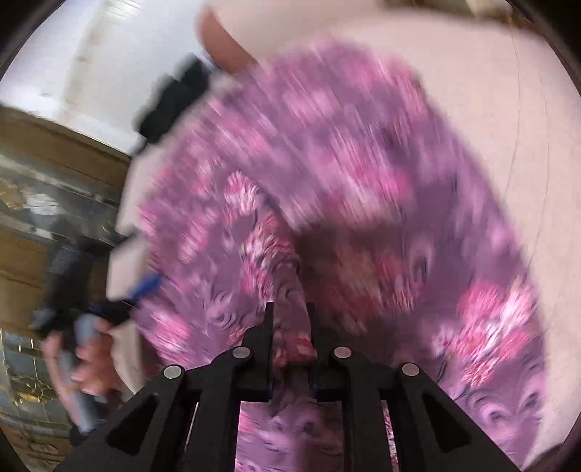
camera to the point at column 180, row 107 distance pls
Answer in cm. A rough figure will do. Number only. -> 41
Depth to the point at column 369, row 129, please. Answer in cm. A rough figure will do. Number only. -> 16
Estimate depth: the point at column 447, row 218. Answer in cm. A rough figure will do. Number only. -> 12
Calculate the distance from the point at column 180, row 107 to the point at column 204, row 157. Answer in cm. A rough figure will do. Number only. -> 26
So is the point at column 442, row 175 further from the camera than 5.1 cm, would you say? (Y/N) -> Y
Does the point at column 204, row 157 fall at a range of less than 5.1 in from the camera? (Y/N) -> N
